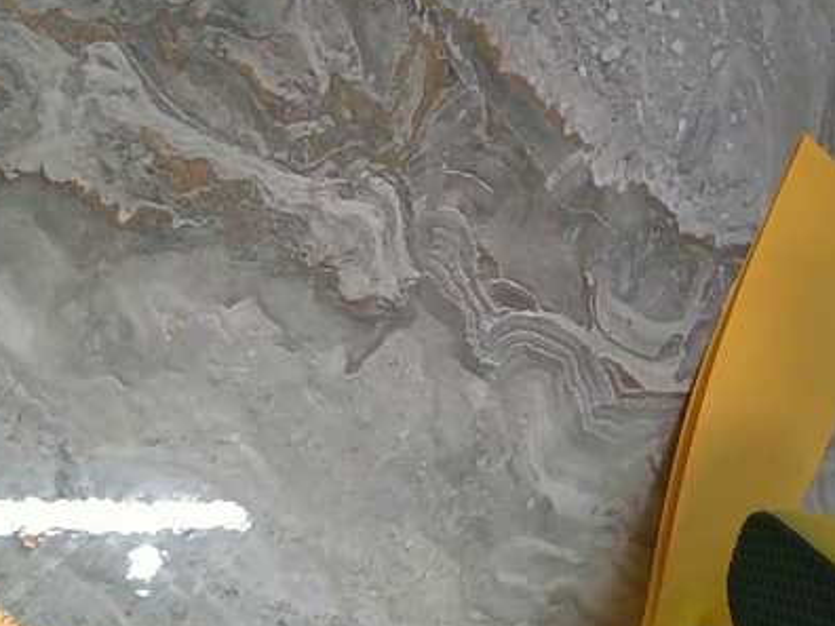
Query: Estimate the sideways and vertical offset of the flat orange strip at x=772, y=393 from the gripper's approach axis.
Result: Right by 136 mm, down by 77 mm.
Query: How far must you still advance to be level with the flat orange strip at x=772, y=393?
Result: 140 mm.
